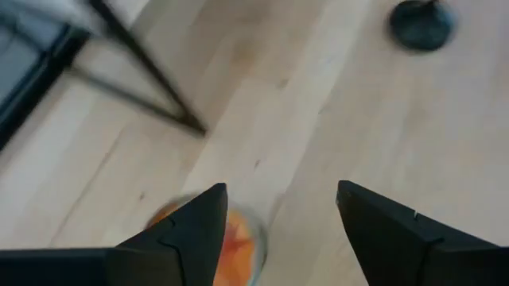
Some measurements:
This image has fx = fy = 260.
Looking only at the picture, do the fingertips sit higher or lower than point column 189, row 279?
higher
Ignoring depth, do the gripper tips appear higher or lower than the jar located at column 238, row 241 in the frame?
higher
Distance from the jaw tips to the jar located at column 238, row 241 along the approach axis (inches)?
about 3.5 in
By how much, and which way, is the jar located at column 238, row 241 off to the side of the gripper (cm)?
left 2.6 cm
